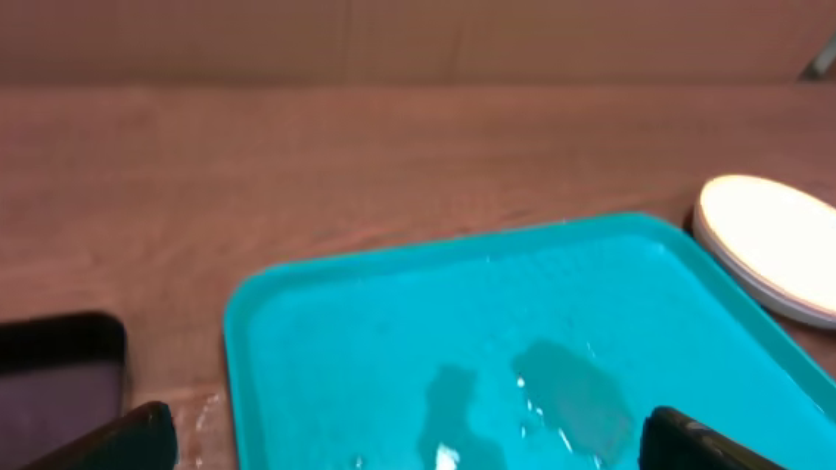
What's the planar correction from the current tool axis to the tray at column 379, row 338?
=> left by 0.8 inches; down by 4.9 inches
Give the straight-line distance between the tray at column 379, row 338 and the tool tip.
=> approximately 9.5 inches
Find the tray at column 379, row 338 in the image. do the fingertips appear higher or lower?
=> lower
